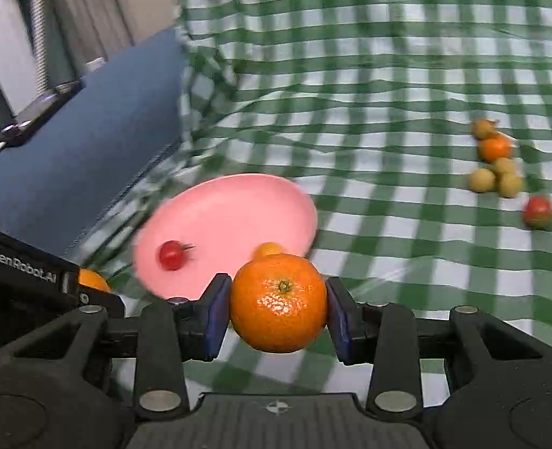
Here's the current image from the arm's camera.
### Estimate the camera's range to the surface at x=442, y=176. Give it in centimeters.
44.2 cm

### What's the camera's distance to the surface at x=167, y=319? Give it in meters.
0.089 m

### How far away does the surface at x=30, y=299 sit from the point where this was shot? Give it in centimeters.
14.1 cm

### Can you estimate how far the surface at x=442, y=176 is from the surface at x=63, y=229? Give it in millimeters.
455 mm

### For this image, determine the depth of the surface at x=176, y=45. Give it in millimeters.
629 mm

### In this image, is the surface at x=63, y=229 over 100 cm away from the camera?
nope

